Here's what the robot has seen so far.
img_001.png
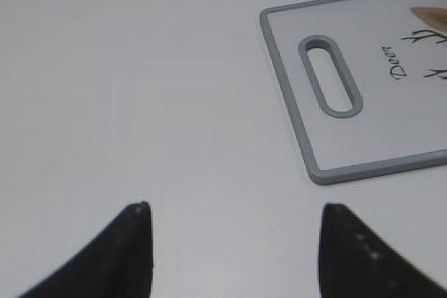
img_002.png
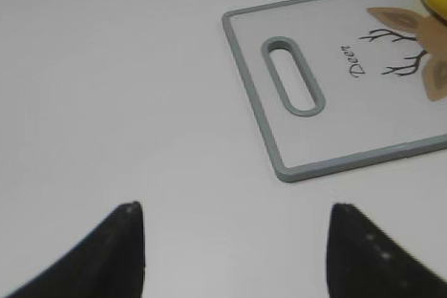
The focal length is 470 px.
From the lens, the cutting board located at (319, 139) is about 0.41 m away.
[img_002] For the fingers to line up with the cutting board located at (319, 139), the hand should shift 0.08 m right.
